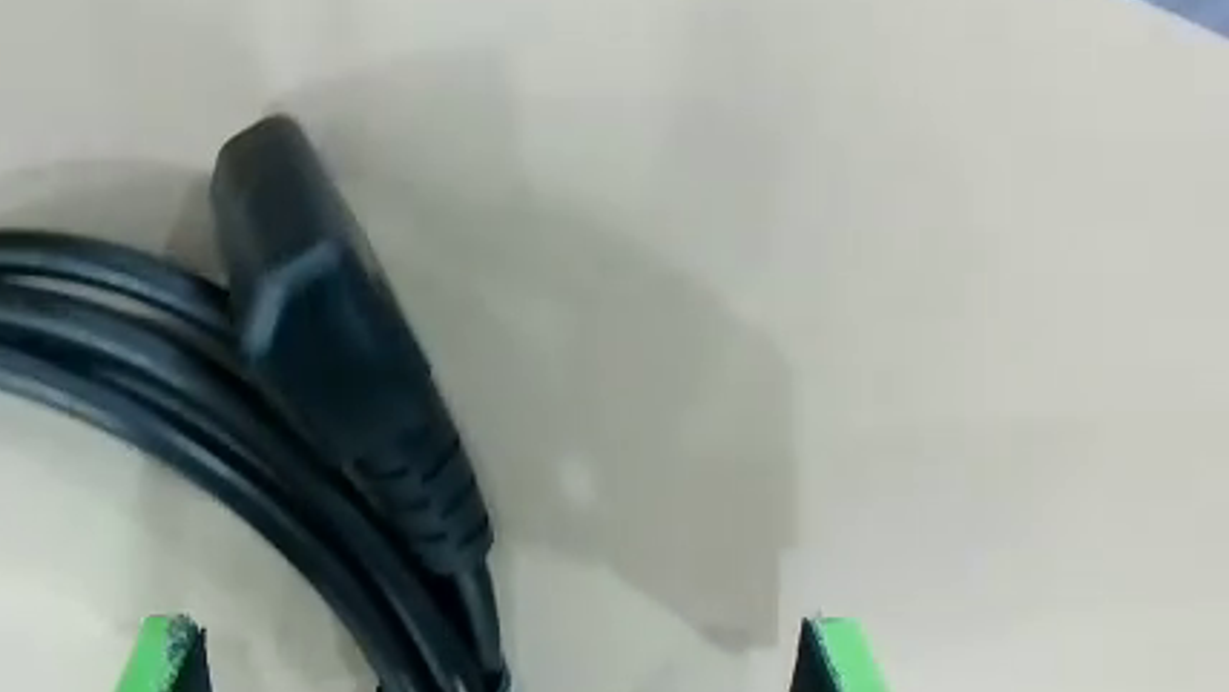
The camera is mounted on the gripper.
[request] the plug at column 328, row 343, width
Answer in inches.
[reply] 0.7 in
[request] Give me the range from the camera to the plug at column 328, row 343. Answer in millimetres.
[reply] 108 mm
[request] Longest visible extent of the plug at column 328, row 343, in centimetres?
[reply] 6.1 cm
